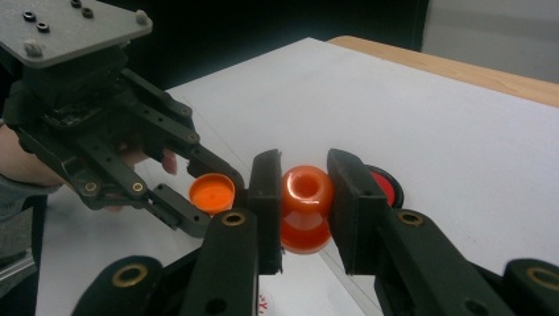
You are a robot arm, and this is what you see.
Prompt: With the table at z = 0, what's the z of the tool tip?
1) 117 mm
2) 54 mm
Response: 1

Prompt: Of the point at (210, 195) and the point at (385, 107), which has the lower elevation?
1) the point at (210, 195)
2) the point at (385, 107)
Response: 2

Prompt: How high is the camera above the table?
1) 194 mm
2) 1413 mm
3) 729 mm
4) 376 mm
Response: 1

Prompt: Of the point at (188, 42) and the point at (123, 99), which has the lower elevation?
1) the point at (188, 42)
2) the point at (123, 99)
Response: 1

